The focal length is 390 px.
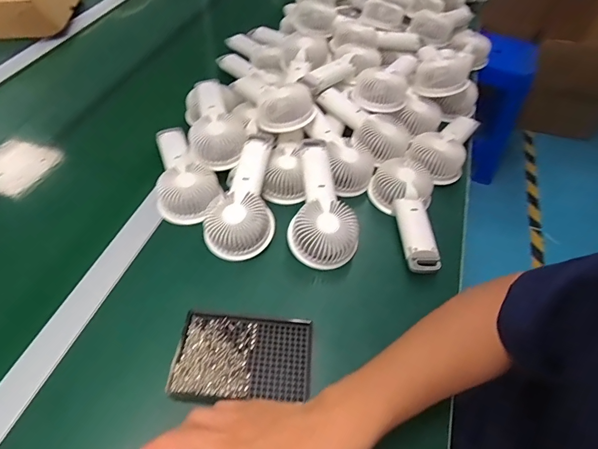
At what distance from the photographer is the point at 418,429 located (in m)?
0.366

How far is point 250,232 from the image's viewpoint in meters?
0.474

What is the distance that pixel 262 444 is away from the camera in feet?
0.962

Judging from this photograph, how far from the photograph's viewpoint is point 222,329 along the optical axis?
1.388 ft

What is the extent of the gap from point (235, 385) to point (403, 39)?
0.698m

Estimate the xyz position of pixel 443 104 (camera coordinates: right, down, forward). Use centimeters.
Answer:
(24.8, -20.7, 67.2)

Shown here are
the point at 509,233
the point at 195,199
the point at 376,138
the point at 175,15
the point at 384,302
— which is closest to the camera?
the point at 384,302

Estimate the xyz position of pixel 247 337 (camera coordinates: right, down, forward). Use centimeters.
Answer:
(-5.6, 12.2, 41.9)

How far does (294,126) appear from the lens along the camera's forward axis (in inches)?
22.82

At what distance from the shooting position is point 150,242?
52.4cm

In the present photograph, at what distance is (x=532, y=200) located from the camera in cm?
162.8

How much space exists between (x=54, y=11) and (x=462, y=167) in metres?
0.869

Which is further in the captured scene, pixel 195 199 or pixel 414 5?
pixel 414 5

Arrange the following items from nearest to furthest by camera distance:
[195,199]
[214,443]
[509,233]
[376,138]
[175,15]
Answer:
1. [214,443]
2. [195,199]
3. [376,138]
4. [175,15]
5. [509,233]

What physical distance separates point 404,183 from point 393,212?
0.142 feet

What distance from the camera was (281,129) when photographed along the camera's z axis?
1.903 feet

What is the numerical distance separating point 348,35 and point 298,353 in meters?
0.627

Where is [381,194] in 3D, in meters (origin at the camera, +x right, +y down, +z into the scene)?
(0.119, -0.043, 0.560)

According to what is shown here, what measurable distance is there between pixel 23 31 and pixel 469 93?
90.2cm

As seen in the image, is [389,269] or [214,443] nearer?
[214,443]

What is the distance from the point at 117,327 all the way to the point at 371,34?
0.685 meters

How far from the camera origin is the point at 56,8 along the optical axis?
2.646 ft
